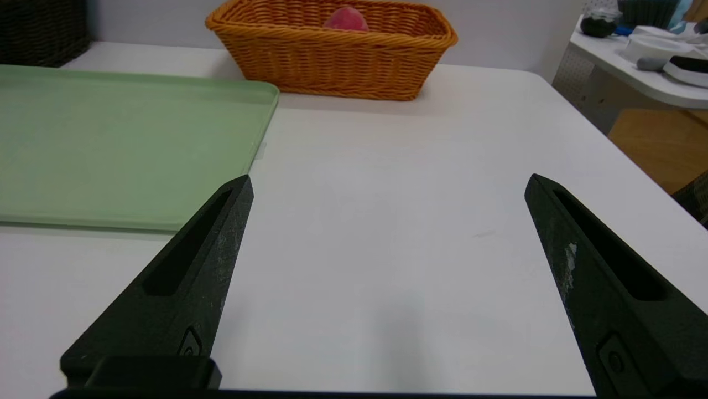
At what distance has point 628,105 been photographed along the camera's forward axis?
2.776ft

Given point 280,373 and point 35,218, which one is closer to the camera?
point 280,373

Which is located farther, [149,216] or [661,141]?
[661,141]

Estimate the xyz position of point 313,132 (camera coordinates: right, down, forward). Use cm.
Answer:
(-4.8, -7.6, 39.3)

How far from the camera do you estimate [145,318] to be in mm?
66

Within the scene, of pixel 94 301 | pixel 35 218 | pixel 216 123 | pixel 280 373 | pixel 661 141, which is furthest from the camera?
pixel 661 141

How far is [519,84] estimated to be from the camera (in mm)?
557

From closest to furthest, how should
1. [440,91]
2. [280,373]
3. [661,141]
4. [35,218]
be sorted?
[280,373], [35,218], [440,91], [661,141]

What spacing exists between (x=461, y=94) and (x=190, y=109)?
0.357 metres

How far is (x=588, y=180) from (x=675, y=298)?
33.6 cm

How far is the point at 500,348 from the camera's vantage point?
0.210m

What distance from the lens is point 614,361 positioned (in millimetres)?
73

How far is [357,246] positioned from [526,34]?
514 mm

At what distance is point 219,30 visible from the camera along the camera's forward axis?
1.275 feet

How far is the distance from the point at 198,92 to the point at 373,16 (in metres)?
0.279

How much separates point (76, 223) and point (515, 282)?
1.048ft

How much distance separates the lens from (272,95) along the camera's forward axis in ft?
1.474

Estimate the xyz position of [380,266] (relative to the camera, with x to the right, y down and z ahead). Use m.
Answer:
(0.017, 0.046, 0.252)

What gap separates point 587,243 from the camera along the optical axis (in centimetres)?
8.5

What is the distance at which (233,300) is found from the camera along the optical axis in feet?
0.730

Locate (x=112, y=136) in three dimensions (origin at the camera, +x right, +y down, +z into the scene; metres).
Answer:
(-0.245, -0.066, 0.356)

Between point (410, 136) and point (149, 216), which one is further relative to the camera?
point (410, 136)

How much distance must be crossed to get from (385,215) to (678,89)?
0.609 metres
